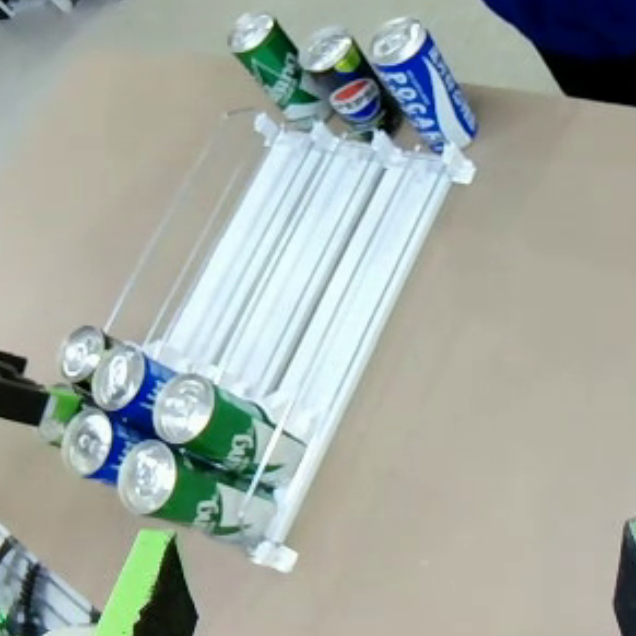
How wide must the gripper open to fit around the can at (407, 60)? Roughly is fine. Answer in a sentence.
It measures about 50 mm.
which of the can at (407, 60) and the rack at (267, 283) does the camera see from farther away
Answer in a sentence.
The rack is further away.
